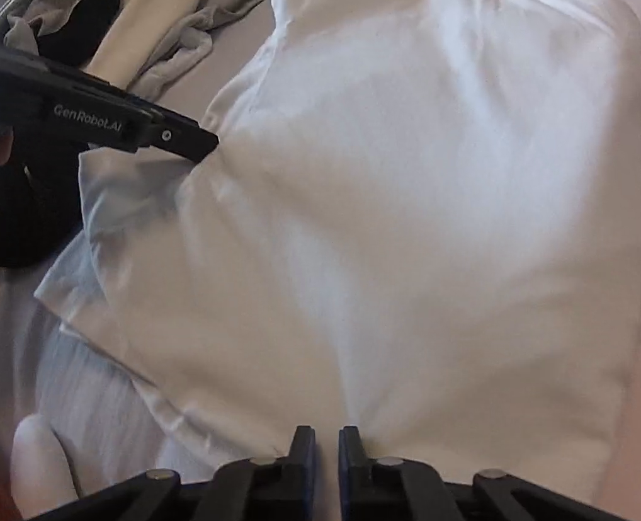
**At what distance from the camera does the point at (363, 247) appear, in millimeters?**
167 millimeters

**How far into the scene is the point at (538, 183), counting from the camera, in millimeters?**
146 millimeters

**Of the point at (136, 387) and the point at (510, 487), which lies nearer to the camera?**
the point at (510, 487)

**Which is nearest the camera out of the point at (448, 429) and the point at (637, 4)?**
the point at (448, 429)

